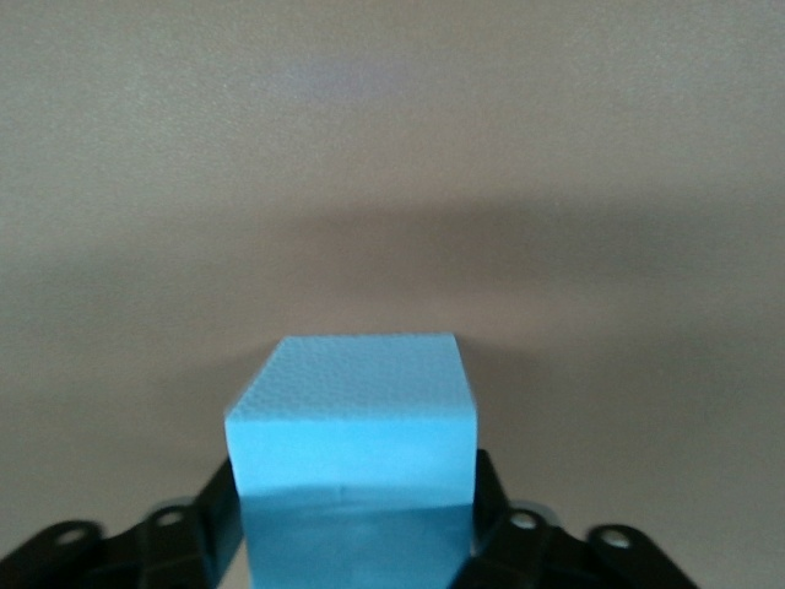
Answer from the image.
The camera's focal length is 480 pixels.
I'd like to know the vertical offset, gripper frame, from my fingers' line to the blue block at (353, 423). Report lengths in millimeters.
34 millimetres up.
How far does the camera sit from the blue block at (353, 423), in millimeters?
116 millimetres.
